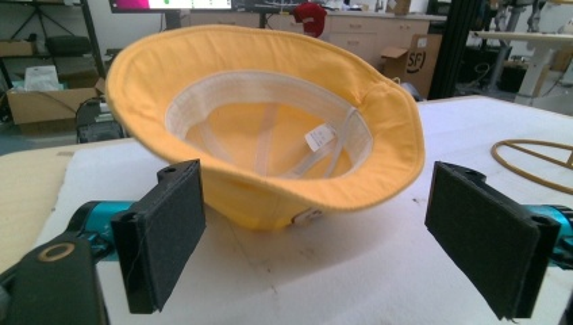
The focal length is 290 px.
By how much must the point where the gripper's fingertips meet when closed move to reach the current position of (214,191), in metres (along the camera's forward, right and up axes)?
(0.074, -0.056, -0.011)

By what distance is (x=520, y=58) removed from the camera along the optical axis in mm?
3203

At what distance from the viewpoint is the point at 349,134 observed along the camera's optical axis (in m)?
0.28

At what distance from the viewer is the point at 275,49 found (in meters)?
0.28

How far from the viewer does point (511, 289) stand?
0.222 ft

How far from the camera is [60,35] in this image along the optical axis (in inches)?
97.45

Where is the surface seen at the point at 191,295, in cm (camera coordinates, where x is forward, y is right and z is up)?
(17.6, -5.8, -8.0)

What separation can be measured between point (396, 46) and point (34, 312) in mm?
3316

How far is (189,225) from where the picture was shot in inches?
3.45

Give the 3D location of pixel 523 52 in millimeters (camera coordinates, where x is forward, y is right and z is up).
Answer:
(3193, 2600, 1210)

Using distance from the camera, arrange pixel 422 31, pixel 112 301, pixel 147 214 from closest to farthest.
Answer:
1. pixel 147 214
2. pixel 112 301
3. pixel 422 31

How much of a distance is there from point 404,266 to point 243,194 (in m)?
0.12

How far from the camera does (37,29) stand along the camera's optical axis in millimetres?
2407

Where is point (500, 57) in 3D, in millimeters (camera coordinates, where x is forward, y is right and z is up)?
(3136, 2308, 1131)

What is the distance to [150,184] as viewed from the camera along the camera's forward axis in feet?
0.94

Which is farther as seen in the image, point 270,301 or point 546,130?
point 546,130

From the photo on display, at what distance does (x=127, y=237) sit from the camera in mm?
64

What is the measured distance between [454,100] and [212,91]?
576 mm

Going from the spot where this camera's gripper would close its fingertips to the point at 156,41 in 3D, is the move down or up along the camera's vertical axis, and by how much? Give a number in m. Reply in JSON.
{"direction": "up", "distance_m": 0.096}

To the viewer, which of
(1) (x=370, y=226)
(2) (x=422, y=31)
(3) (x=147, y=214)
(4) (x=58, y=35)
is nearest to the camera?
(3) (x=147, y=214)

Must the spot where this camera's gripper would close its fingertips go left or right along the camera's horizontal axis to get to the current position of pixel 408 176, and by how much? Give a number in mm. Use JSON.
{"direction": "right", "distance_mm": 68}

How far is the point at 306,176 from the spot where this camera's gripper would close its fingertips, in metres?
0.18

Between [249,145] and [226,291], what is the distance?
164 mm

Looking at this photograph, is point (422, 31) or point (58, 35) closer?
point (58, 35)

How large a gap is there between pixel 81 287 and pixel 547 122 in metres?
0.69

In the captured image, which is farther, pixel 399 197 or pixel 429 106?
pixel 429 106

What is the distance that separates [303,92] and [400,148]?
0.12 metres
